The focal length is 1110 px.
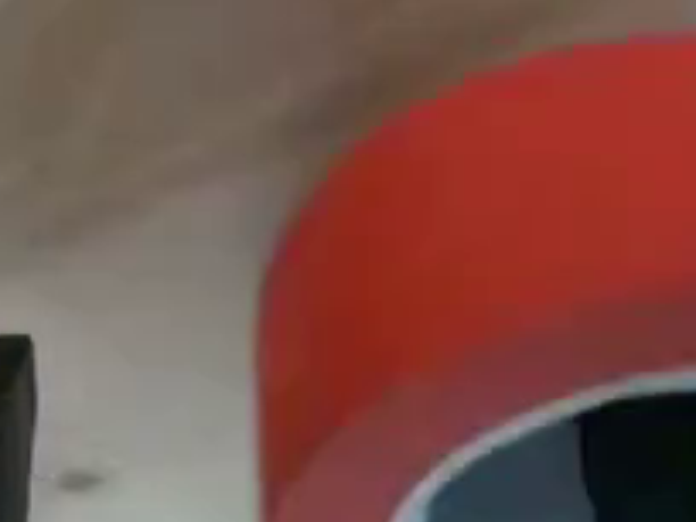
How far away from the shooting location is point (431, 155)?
9.6 centimetres

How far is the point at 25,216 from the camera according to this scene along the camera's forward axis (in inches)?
4.48

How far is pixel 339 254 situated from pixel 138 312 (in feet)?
0.11

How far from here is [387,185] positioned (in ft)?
0.32

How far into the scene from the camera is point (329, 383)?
0.09 meters

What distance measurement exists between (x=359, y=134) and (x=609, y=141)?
26mm

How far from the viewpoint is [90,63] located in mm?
102

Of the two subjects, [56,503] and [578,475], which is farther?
[56,503]

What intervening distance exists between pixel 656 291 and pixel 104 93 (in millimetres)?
55

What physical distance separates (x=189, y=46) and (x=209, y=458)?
0.06 meters

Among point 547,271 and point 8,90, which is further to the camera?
point 8,90

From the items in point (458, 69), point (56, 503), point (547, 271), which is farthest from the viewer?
point (56, 503)

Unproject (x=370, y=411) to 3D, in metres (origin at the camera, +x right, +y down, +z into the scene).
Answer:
(0.001, 0.011, 0.083)

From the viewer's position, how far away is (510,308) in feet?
0.26

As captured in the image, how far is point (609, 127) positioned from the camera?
8.9 centimetres

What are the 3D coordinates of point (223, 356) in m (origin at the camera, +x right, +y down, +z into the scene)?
(-0.014, 0.011, 0.125)

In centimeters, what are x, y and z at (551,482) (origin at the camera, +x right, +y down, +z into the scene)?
(1.9, 2.2, 11.4)

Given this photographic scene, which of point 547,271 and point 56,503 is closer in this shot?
point 547,271

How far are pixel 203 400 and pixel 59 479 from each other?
0.03 meters

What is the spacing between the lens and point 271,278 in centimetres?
10.8

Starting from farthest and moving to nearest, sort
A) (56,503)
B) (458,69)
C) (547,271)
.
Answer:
1. (56,503)
2. (458,69)
3. (547,271)

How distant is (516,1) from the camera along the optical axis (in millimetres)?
96
